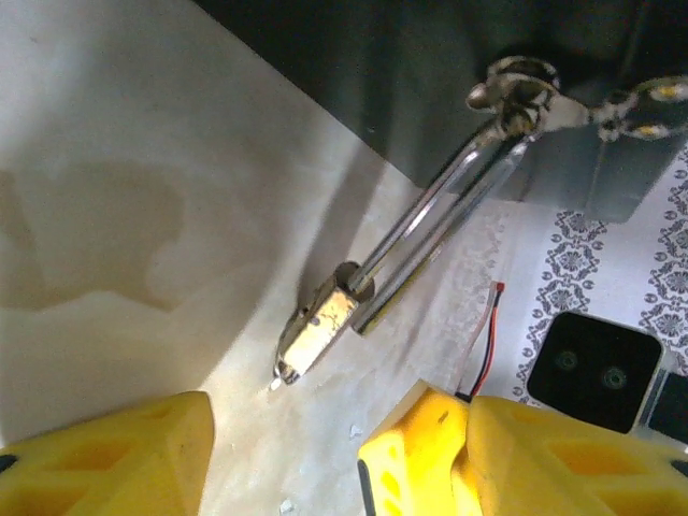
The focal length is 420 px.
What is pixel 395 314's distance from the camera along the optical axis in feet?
0.693

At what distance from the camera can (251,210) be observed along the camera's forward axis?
10.5 centimetres

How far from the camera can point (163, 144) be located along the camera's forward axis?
0.261 feet

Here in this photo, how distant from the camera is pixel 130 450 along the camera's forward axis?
68 mm

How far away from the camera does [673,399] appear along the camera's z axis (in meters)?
0.151

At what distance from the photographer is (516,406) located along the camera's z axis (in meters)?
0.084

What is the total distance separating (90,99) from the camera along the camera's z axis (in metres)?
0.066

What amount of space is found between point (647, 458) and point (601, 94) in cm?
6.1

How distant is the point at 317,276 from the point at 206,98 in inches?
2.70

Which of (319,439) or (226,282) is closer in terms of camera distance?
(226,282)

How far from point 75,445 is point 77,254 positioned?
0.032 metres

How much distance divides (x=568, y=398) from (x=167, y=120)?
0.175m

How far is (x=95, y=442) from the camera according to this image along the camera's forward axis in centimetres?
7.1

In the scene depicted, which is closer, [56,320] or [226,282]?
[56,320]

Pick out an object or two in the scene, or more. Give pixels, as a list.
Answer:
- thin red-and-white wire [491, 335]

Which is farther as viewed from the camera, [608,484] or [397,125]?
[397,125]

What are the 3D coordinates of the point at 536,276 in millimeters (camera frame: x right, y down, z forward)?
(306, 23, 644)

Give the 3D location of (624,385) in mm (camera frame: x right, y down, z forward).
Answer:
(109, 47, 159)
